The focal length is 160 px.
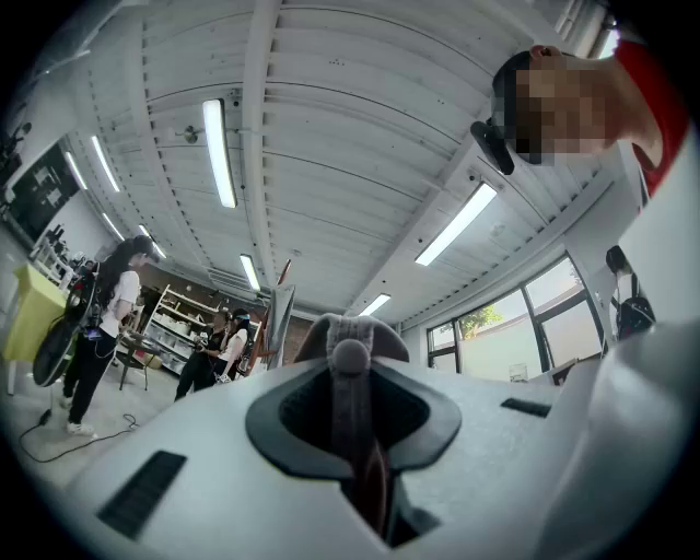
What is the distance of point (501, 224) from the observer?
1410 mm

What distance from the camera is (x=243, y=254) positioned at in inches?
95.34

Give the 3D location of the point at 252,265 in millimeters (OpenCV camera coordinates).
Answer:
(-1706, -234, 2611)

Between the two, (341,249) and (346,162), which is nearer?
(346,162)

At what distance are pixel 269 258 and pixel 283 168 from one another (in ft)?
5.806

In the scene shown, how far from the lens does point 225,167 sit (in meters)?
1.200

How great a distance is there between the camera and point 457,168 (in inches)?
46.77

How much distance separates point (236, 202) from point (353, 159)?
1.397 metres

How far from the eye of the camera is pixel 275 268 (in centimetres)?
326.4

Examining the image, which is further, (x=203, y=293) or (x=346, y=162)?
(x=203, y=293)

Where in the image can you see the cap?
[352, 377]

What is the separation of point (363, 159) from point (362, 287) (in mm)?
2289

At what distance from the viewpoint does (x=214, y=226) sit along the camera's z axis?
2.396 m

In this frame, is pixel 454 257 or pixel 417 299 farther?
pixel 417 299

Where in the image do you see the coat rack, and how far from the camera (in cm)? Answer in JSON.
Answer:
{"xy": [276, 317], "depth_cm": 79.2}

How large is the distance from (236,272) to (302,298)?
5.925 feet

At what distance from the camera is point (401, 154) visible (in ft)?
4.329

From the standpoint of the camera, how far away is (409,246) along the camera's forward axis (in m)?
2.300

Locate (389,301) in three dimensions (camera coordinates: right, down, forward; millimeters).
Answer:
(925, 534, 3801)
